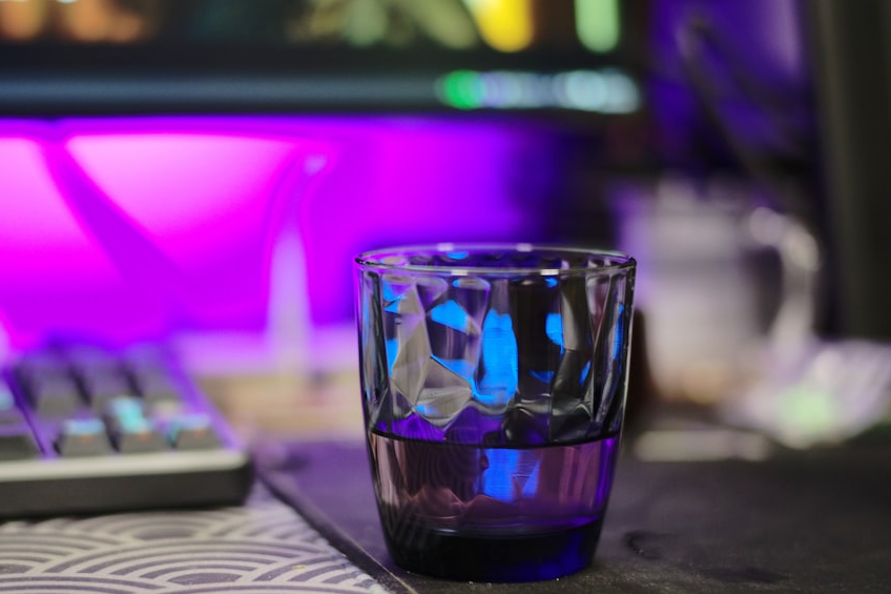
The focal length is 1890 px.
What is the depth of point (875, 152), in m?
0.782
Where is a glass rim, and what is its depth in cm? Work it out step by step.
Position in the image: (480, 269)
Edges: (354, 259), (634, 261)
Span in the image = sqrt((634 - 354)^2 + (261 - 259)^2) = 280 px
Physical span: about 8.5 cm
Distance from the camera = focal length * physical span / span in the image = 1890 * 8.5 / 280 = 57.4 cm
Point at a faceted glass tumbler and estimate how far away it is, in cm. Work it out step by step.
Position in the image: (493, 402)
Edges: (490, 578), (496, 247)
Span in the image = sqrt((496 - 490)^2 + (578 - 247)^2) = 331 px
Physical span: about 9.4 cm
Distance from the camera = focal length * physical span / span in the image = 1890 * 9.4 / 331 = 53.7 cm
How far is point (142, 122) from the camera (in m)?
0.777
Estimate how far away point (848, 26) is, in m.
0.780
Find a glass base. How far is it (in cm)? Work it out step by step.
Position in the image: (493, 552)
Edges: (390, 552), (594, 552)
Span in the image = 594 - 390 = 204 px
Physical span: about 5.9 cm
Distance from the camera = focal length * physical span / span in the image = 1890 * 5.9 / 204 = 54.7 cm
